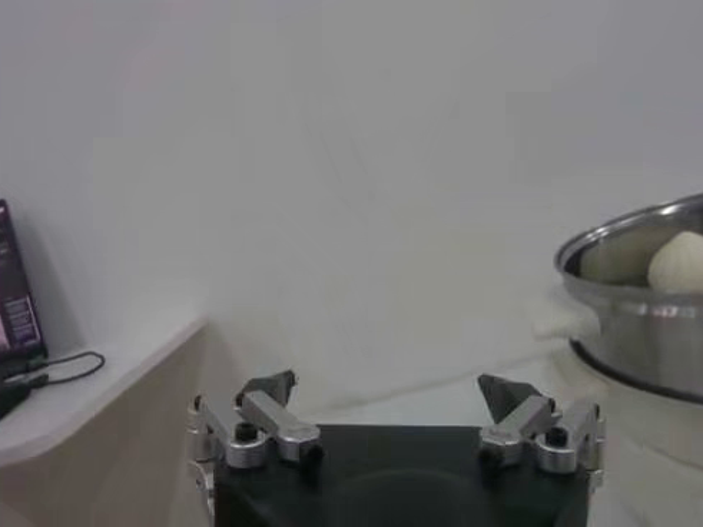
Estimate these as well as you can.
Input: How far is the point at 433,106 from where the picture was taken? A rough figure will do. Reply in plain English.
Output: The estimated depth of the point at 433,106 from the camera is 26 in.
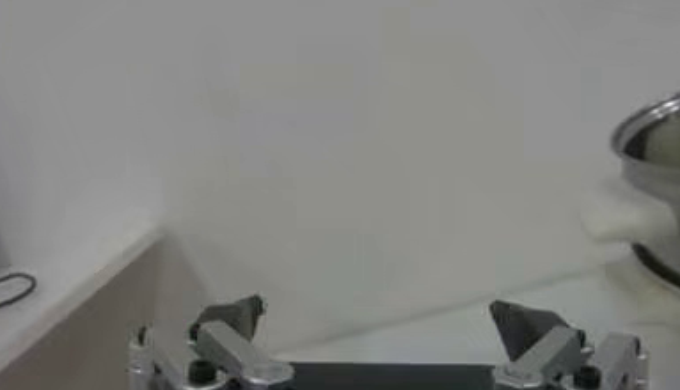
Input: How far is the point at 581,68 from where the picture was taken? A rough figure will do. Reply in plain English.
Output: The estimated depth of the point at 581,68 from the camera is 25 in.
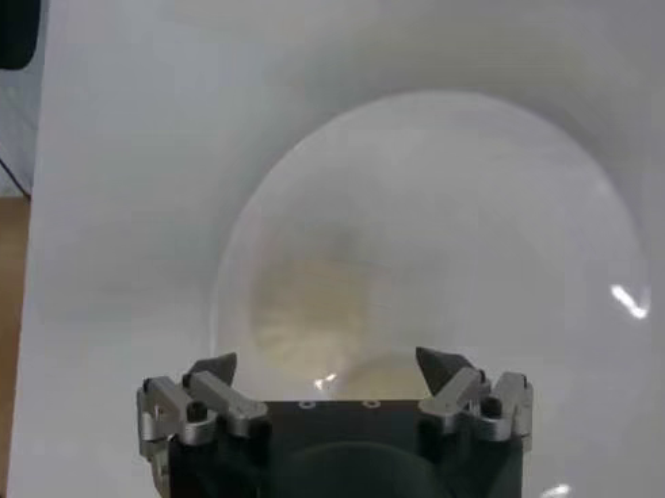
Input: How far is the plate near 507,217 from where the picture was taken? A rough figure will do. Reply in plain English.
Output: The estimated depth of the plate near 507,217 from the camera is 13 in.
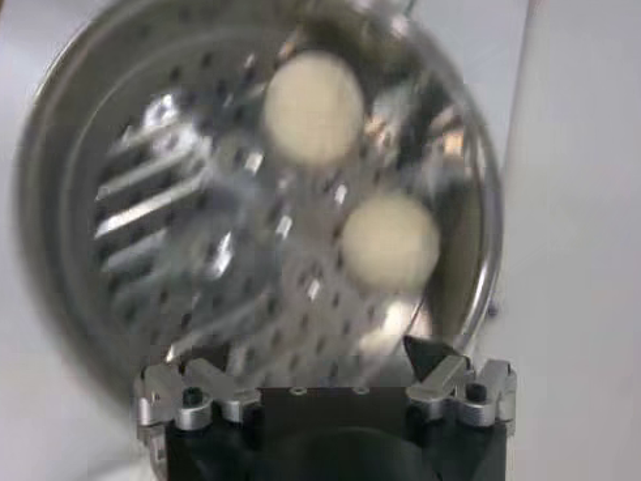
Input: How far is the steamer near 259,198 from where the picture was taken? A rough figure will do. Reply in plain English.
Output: The estimated depth of the steamer near 259,198 from the camera is 13 in.
